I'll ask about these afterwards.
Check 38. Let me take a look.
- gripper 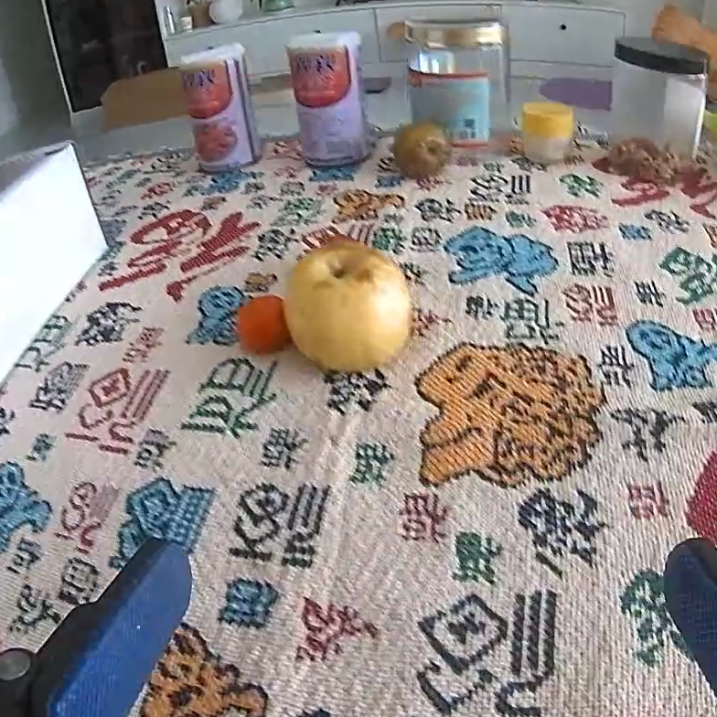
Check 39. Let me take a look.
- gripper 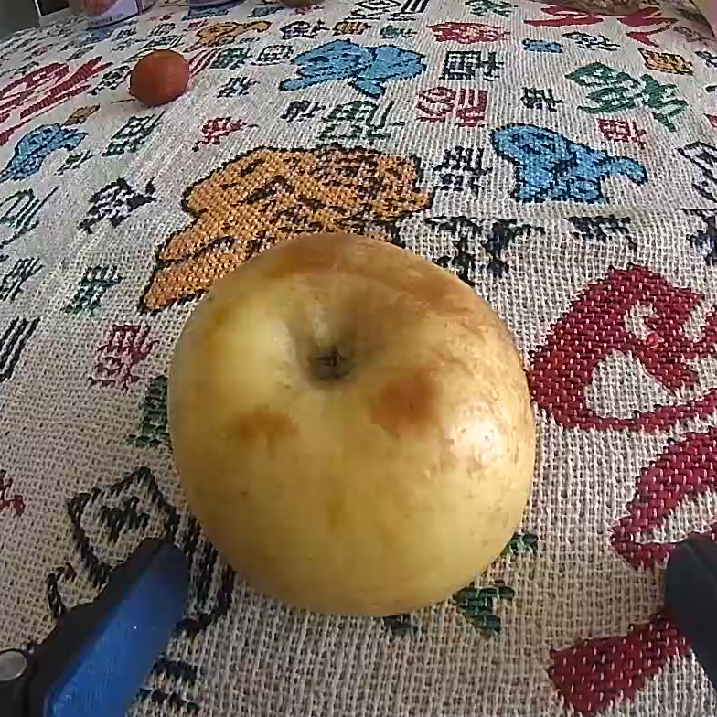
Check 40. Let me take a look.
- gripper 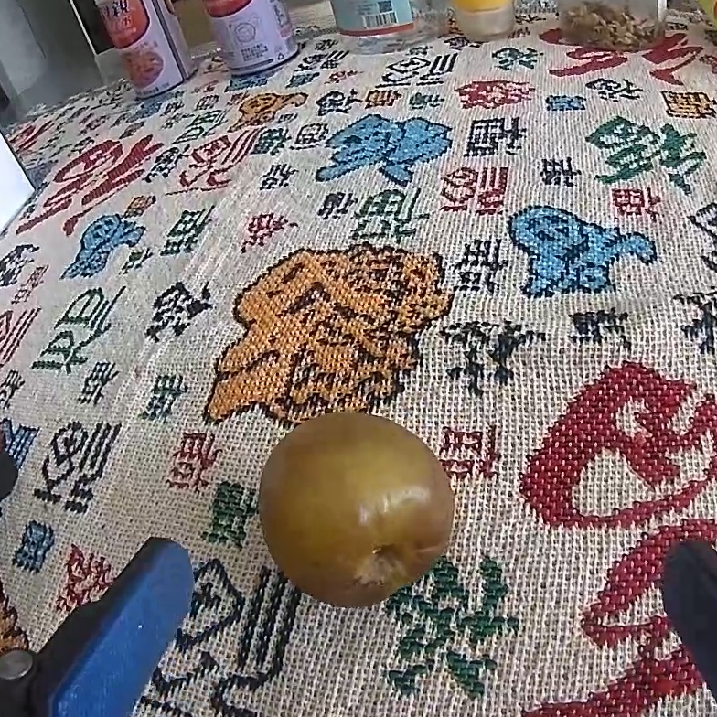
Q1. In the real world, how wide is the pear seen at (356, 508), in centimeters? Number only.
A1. 4.6

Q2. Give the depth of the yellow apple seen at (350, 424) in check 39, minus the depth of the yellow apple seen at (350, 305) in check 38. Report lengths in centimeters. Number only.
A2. -18.0

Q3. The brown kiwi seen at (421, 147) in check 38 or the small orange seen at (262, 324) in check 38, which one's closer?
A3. small orange

